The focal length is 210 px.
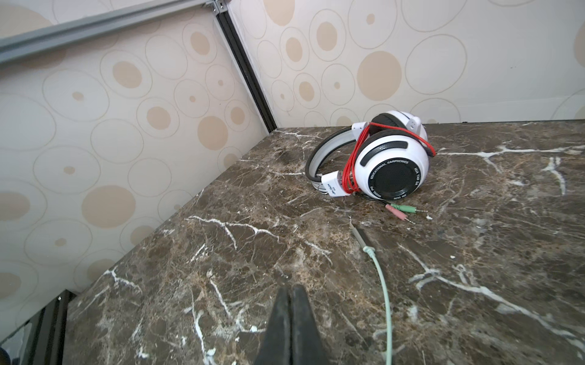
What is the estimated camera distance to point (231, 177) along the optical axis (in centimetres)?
60.6

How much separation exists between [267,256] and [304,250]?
0.06 metres

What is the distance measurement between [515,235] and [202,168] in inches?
28.00

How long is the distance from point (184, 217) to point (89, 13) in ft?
1.57

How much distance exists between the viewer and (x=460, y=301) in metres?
0.20

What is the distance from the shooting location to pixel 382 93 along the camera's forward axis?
1.637 ft

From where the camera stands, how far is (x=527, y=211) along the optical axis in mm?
236

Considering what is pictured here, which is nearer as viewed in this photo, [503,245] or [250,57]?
[503,245]

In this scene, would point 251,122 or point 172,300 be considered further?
point 251,122

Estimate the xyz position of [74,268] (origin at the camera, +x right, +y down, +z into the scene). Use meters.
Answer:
(-0.526, 0.201, 0.495)

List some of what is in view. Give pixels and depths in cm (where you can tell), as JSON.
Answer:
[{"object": "red cord", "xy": [354, 158]}, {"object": "white headset", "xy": [389, 161], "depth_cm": 26.6}, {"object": "green cord", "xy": [384, 290]}]

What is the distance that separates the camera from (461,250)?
0.759 ft

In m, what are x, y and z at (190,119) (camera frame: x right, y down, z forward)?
(-0.314, -0.176, 0.631)

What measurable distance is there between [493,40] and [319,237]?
41.8 centimetres

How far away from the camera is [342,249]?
0.29 m

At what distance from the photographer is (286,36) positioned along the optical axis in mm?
569

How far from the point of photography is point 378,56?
0.46m

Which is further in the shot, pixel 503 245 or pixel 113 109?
pixel 113 109
